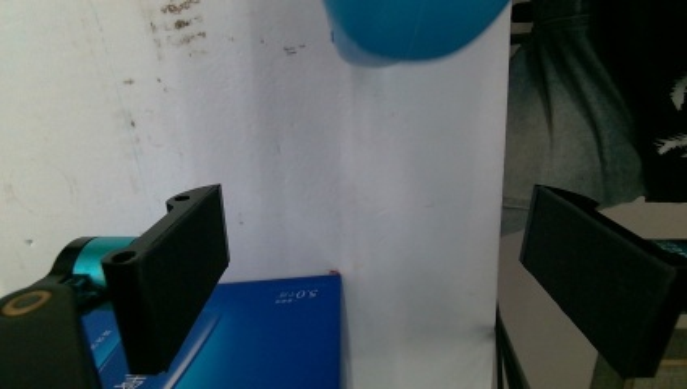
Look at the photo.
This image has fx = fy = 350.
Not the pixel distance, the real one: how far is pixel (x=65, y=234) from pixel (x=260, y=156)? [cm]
Roughly 19.0 cm.
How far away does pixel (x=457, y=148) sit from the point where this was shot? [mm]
Roughly 287 mm.
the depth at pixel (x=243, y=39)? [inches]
Roughly 10.3 in.
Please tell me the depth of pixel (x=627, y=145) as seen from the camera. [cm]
Roughly 37.1 cm.
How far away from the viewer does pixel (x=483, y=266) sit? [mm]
Roughly 320 mm.
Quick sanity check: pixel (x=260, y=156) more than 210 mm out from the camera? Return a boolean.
True
